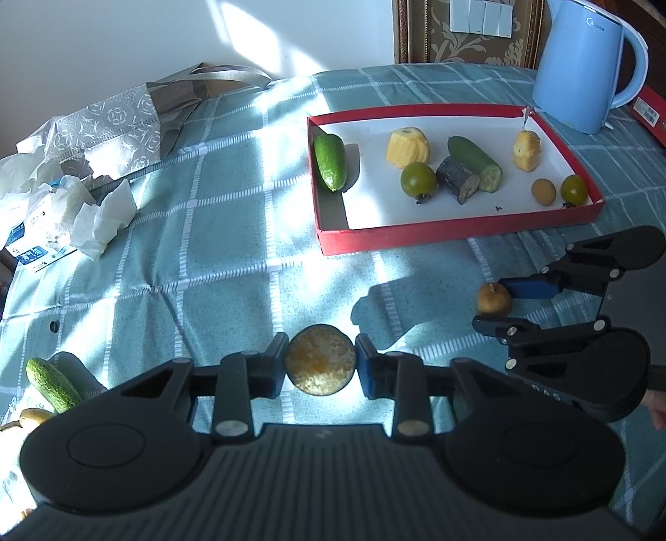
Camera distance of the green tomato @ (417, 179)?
268mm.
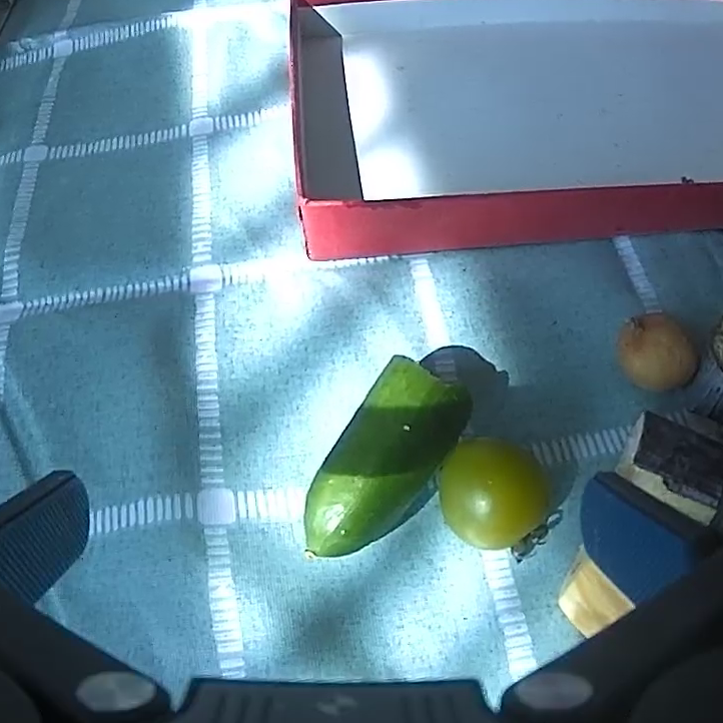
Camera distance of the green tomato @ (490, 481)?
217mm.
